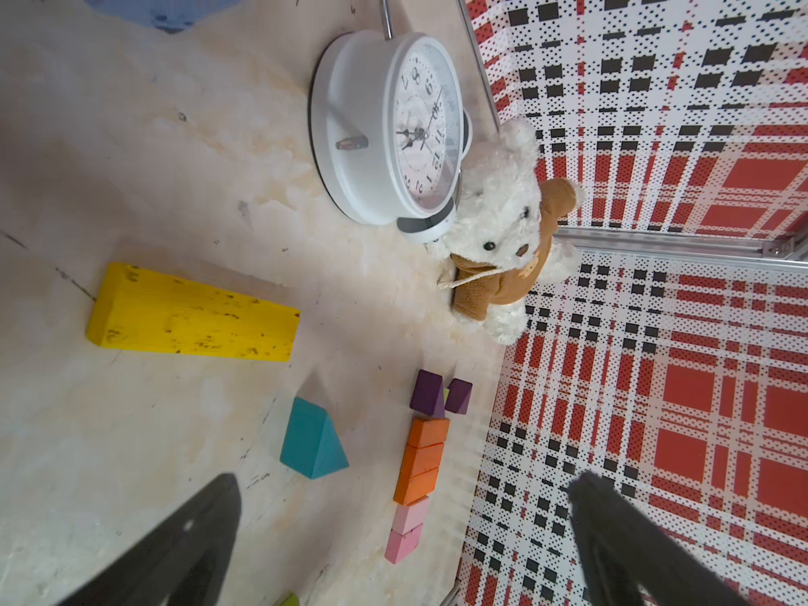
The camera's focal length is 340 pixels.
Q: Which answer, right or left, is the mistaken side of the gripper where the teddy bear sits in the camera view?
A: Left.
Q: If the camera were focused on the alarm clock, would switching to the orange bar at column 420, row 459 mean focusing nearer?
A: No.
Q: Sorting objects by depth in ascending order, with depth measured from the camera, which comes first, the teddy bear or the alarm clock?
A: The alarm clock.
